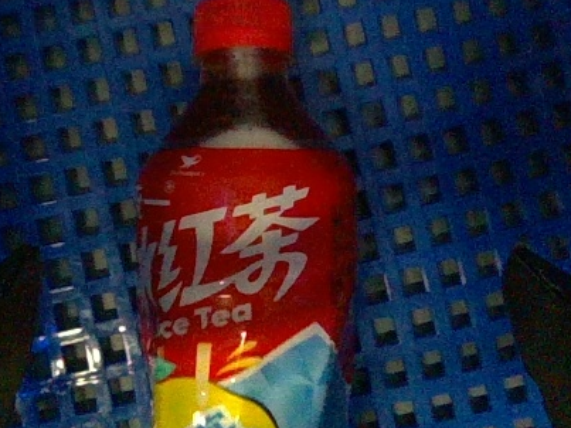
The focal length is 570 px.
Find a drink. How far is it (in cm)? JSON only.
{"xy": [247, 223], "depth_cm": 14.1}
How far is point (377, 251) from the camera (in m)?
0.203
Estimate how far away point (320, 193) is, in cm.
14.6
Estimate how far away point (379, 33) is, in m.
0.210
